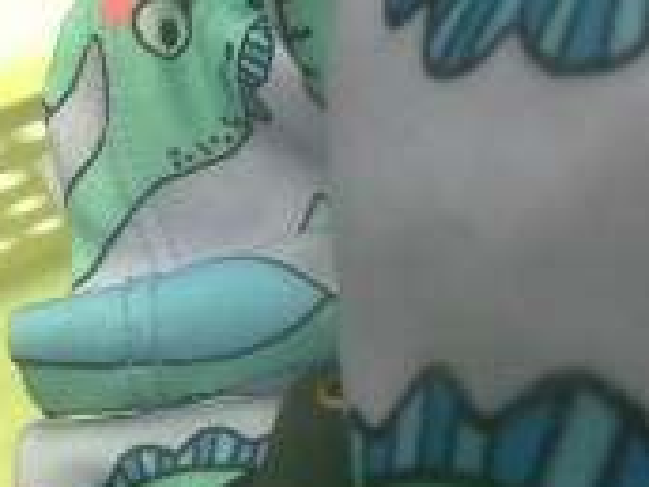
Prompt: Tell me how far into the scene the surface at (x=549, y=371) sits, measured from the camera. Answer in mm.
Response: 52 mm

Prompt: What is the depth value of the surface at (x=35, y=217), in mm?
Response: 271 mm

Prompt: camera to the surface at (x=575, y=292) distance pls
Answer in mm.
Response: 50 mm

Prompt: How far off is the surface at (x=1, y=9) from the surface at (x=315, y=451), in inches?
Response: 11.7 in

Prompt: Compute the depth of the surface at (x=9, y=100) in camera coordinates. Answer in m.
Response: 0.227 m

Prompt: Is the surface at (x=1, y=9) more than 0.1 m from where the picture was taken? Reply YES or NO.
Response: YES

